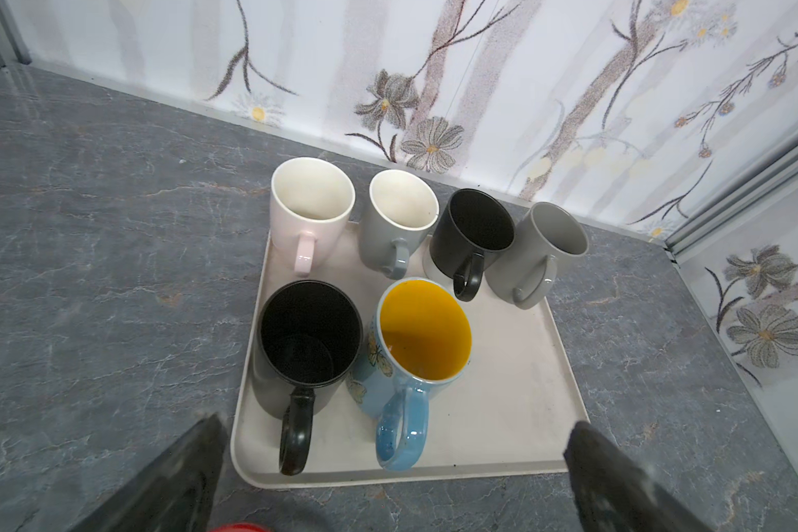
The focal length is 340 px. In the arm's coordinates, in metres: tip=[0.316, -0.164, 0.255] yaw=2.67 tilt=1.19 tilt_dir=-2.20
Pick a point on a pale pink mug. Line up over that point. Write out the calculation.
Pale pink mug: at (312, 193)
Going straight down, the gripper lands at: (282, 506)
Error right in the picture ≈ -0.026 m, ignoring height (the point only appears right of the landing spot because of the viewpoint)
Error up in the picture ≈ 0.252 m
Picture right, in the arm's axes = (cos(yaw), sin(yaw)) = (cos(2.67), sin(2.67)) = (-0.891, 0.454)
Picture up, in the arm's axes = (-sin(yaw), cos(yaw)) = (-0.454, -0.891)
Move = error right × picture right + error up × picture up = -0.026 × (-0.891, 0.454) + 0.252 × (-0.454, -0.891) = (-0.091, -0.236) m
Target = tip + move = (0.316, -0.164) + (-0.091, -0.236) = (0.225, -0.400) m
Length of the move = √((-0.091)² + (-0.236)²) = 0.253 m
Lined up to begin with (within 0.02 m)? 0.253 ≥ 0.02, so no
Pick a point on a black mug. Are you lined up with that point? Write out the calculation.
Black mug: at (309, 336)
Going straight down, the gripper lands at: (282, 506)
Error right in the picture ≈ 0.000 m
Error up in the picture ≈ 0.126 m
Picture right, in the arm's axes = (cos(yaw), sin(yaw)) = (cos(2.67), sin(2.67)) = (-0.891, 0.454)
Picture up, in the arm's axes = (-sin(yaw), cos(yaw)) = (-0.454, -0.891)
Move = error right × picture right + error up × picture up = 0.000 × (-0.891, 0.454) + 0.126 × (-0.454, -0.891) = (-0.057, -0.112) m
Target = tip + move = (0.316, -0.164) + (-0.057, -0.112) = (0.259, -0.276) m
Length of the move = √((-0.057)² + (-0.112)²) = 0.126 m
Lined up (within 0.02 m)? 0.126 ≥ 0.02, so no
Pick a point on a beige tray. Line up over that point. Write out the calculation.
Beige tray: at (504, 417)
Going straight down, the gripper lands at: (282, 506)
Error right in the picture ≈ 0.216 m
Error up in the picture ≈ 0.076 m
Picture right, in the arm's axes = (cos(yaw), sin(yaw)) = (cos(2.67), sin(2.67)) = (-0.891, 0.454)
Picture up, in the arm's axes = (-sin(yaw), cos(yaw)) = (-0.454, -0.891)
Move = error right × picture right + error up × picture up = 0.216 × (-0.891, 0.454) + 0.076 × (-0.454, -0.891) = (-0.227, 0.030) m
Target = tip + move = (0.316, -0.164) + (-0.227, 0.030) = (0.089, -0.134) m
Length of the move = √((-0.227)² + 0.030²) = 0.229 m
Lined up to begin with (within 0.02 m)? 0.229 ≥ 0.02, so no
